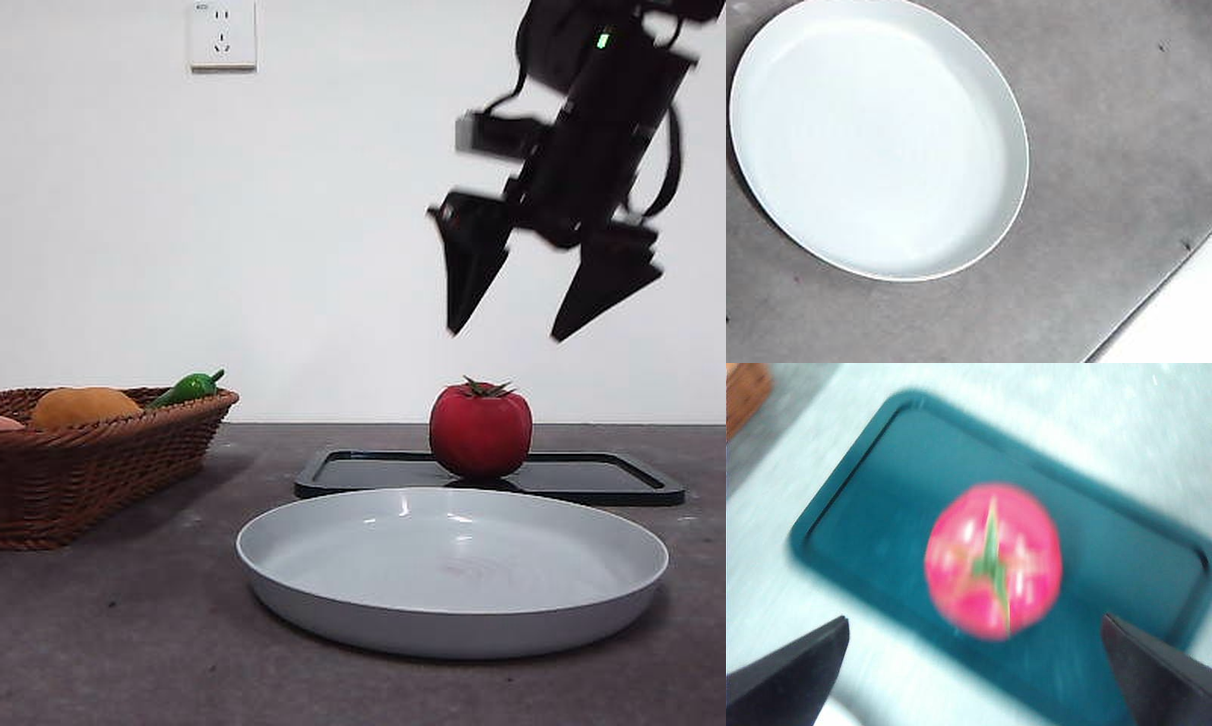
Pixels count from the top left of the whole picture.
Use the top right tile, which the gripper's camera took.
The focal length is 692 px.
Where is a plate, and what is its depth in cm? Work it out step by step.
Pixel: (879, 131)
Opposite edges: (766, 24), (992, 249)
Size in the image = sqrt((992 - 766)^2 + (249 - 24)^2) = 319 px
Actual size: about 18.9 cm
Depth = focal length * actual size / size in the image = 692 * 18.9 / 319 = 41.0 cm
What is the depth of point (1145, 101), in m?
0.52
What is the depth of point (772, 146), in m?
0.40
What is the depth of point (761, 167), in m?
0.39
